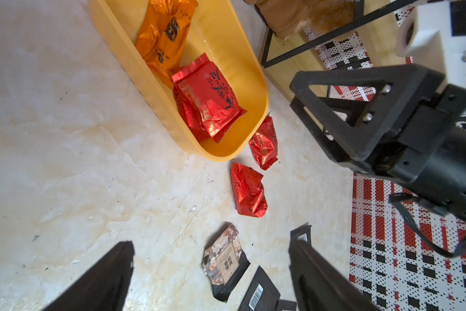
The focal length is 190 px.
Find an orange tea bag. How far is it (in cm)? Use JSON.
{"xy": [160, 40], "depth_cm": 23.9}
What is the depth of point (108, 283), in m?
0.07
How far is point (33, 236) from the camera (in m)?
0.17
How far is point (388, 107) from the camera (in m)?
0.13
